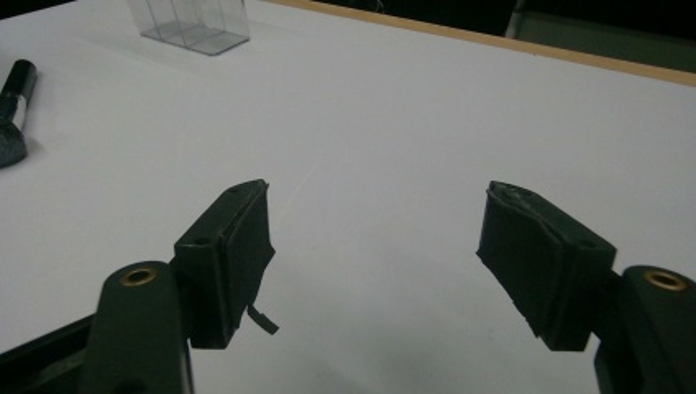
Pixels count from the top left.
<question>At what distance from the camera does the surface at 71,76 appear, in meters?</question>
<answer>0.335</answer>
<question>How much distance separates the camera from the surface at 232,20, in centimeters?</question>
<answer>37.5</answer>
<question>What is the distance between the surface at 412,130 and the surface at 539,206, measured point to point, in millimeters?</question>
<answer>189</answer>
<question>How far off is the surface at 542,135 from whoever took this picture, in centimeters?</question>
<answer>26.3</answer>
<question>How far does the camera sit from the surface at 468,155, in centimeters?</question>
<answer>24.6</answer>
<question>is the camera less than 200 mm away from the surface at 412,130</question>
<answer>no</answer>
